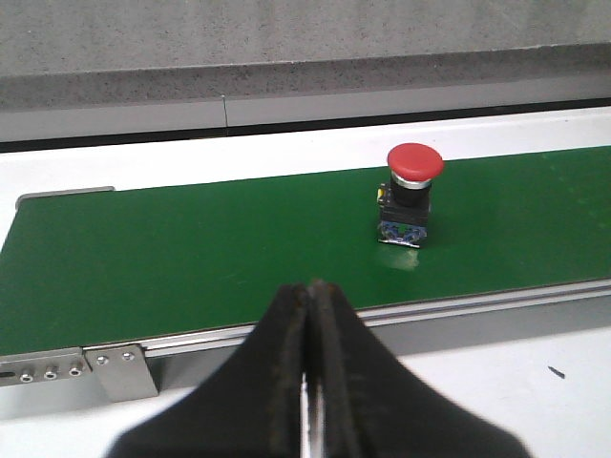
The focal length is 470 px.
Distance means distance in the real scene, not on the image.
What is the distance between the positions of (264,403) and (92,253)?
12.71 inches

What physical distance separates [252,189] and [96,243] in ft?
0.426

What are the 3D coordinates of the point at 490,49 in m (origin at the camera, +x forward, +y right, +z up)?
(0.548, 0.214, 0.185)

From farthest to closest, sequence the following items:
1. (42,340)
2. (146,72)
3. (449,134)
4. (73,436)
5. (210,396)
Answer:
(449,134)
(146,72)
(73,436)
(42,340)
(210,396)

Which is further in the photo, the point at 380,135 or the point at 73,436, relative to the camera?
the point at 380,135

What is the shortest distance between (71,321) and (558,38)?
60.0 centimetres

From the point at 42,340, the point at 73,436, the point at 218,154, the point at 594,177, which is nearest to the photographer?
the point at 42,340

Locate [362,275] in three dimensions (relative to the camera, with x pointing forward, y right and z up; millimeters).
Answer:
(338, 41, -49)

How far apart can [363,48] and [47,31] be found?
37.5 centimetres

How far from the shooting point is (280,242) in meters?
0.361

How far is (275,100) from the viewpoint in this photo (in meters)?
0.561

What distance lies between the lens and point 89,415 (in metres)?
0.330

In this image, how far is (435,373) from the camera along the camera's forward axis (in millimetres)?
357

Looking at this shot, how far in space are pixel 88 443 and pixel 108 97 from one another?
35.0 centimetres

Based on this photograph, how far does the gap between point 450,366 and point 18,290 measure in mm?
317

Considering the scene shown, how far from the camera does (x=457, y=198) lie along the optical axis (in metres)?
0.399

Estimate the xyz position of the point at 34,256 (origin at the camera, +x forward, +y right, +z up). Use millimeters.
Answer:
(348, -200, -36)

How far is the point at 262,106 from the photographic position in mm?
565

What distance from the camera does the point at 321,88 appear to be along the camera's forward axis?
21.59 inches

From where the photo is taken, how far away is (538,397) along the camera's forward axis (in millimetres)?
344

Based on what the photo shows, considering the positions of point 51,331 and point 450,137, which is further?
point 450,137

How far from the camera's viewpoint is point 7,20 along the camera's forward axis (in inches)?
22.86

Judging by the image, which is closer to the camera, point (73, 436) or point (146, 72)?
point (73, 436)
